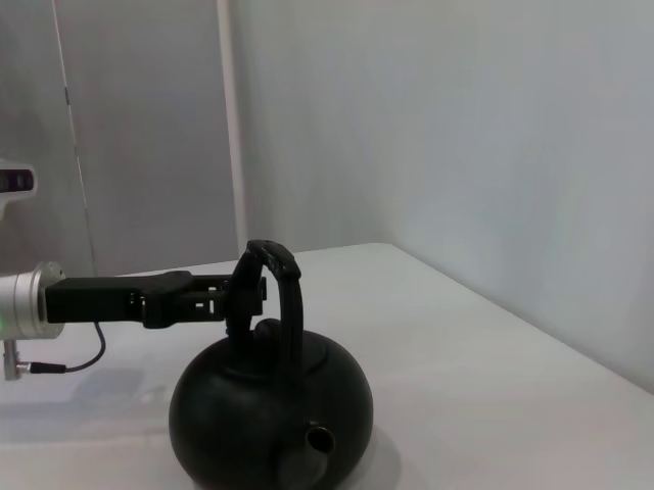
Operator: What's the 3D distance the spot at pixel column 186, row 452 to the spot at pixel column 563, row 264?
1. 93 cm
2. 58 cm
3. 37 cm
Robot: 3
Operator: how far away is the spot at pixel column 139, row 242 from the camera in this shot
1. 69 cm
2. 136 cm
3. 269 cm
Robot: 2
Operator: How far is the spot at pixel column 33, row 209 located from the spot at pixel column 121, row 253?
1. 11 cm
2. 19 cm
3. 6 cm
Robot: 2
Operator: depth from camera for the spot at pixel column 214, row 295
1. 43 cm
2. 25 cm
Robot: 1
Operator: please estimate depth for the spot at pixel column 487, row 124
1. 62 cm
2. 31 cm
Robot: 1
